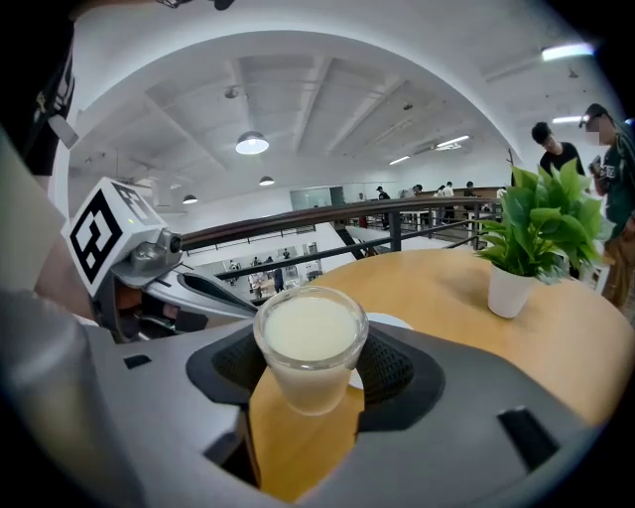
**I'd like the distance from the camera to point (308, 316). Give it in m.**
0.08

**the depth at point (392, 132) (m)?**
3.68

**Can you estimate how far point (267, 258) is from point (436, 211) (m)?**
5.79

